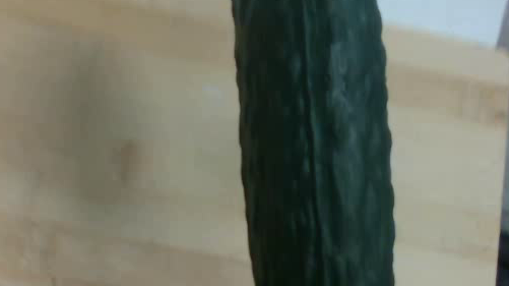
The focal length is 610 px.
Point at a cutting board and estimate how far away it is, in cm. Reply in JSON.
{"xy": [58, 177], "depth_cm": 28.9}
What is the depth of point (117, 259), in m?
0.285
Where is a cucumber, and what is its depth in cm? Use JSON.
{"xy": [316, 139], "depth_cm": 11.8}
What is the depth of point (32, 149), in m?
0.290
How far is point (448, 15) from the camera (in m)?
0.332
